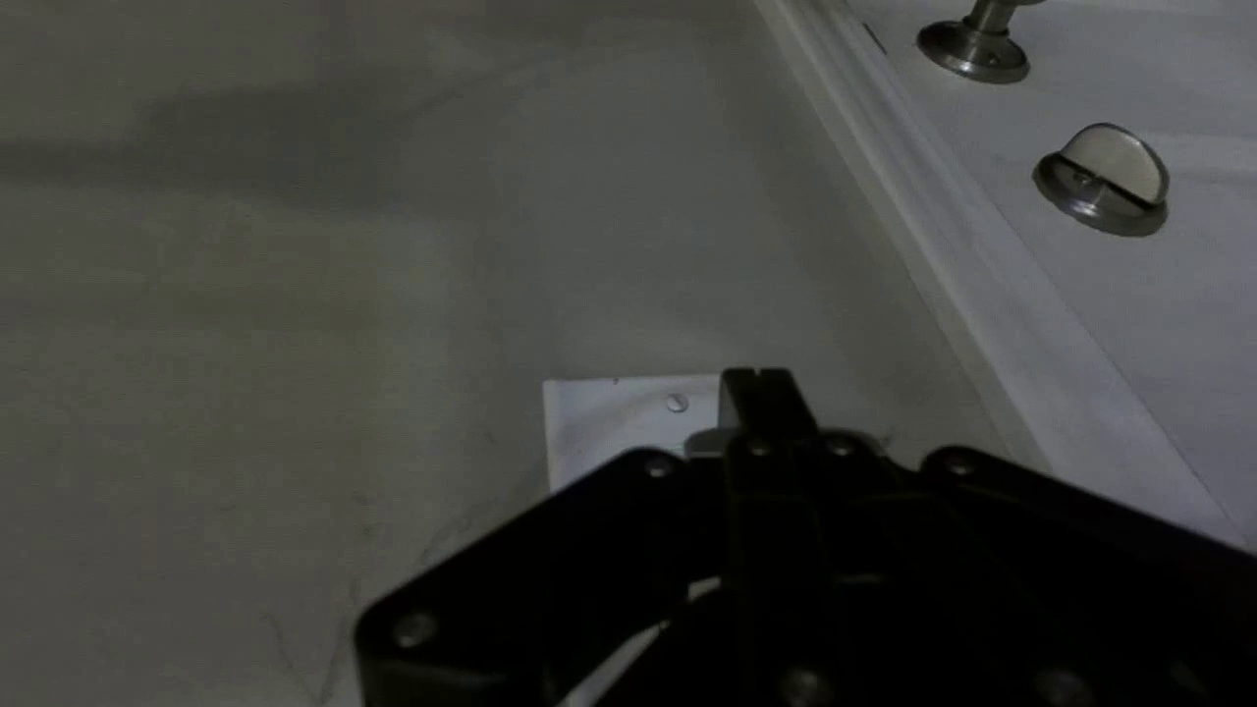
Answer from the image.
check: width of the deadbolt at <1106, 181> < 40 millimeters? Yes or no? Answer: No.
